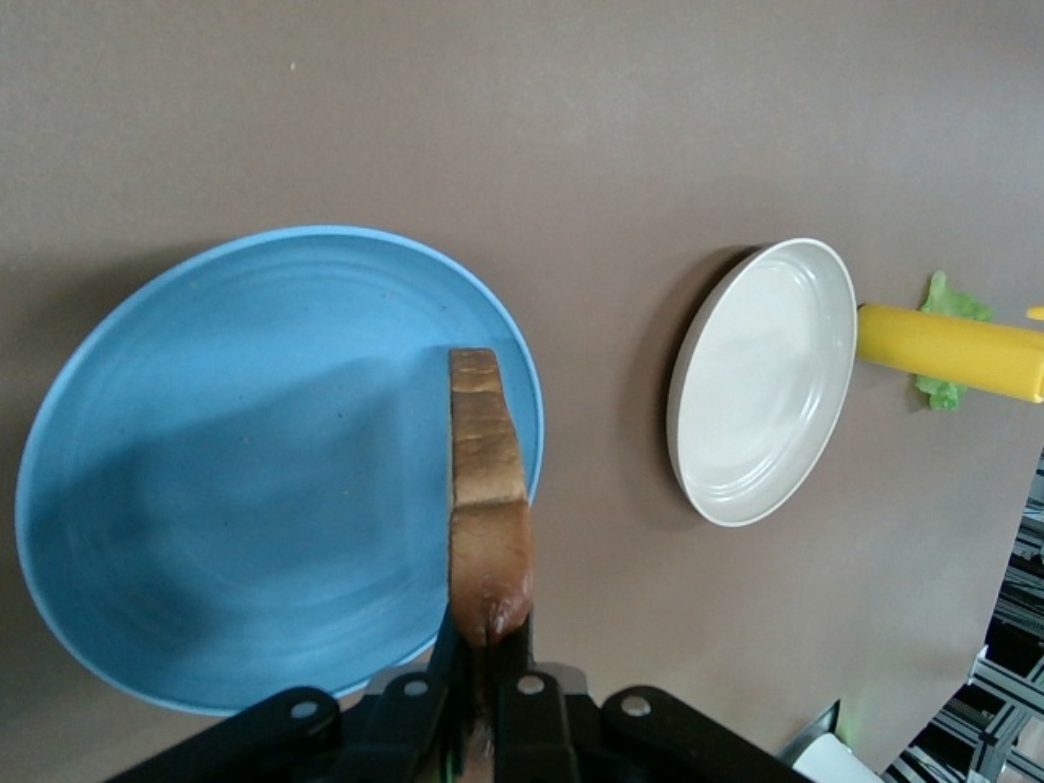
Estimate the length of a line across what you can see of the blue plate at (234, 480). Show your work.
Actual size ≈ 19.2 cm
Opposite edges: (121, 686), (426, 246)
Size in pixels = √((426 - 121)² + (686 - 246)²) = 535 px
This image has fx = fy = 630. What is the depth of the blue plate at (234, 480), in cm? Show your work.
Depth = focal length × actual size / size in pixels = 630 × 19.2 / 535 = 22.6 cm
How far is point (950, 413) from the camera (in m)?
0.711
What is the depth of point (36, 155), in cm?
18.8
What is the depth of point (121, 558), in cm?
22.4
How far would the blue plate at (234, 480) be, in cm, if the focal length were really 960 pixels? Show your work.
Depth = focal length × actual size / size in pixels = 960 × 19.2 / 535 = 34.5 cm
